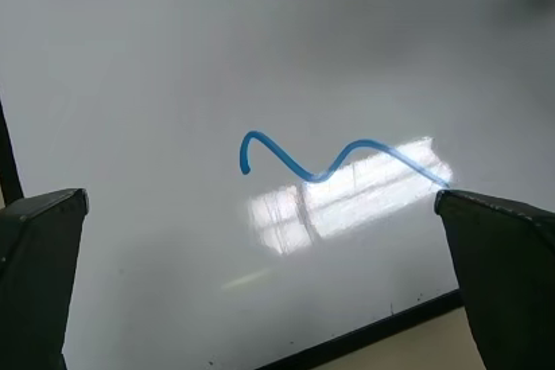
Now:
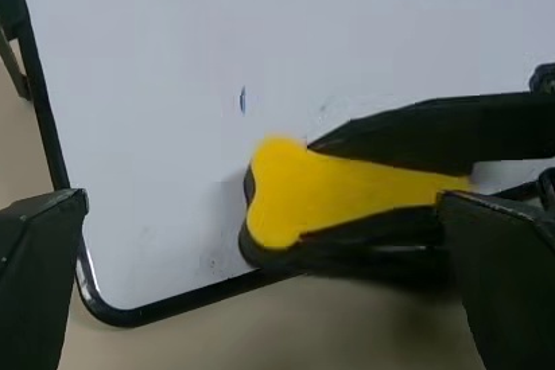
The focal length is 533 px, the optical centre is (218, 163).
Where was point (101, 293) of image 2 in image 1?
out of view
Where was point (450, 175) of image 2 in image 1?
hidden
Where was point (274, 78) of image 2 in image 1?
[276, 131]
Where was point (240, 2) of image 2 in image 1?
[235, 40]
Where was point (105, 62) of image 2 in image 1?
[80, 120]
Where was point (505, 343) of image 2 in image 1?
on the gripper
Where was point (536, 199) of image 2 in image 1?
out of view
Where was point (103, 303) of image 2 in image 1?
out of view
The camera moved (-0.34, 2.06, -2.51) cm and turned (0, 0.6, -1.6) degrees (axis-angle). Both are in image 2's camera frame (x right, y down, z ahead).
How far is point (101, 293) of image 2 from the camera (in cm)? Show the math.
Match in image 1: out of view, so can't triangulate
Depth ≈ 15.5 cm
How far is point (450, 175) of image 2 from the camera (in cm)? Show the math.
Match in image 1: hidden, so can't triangulate
Depth ≈ 16.4 cm
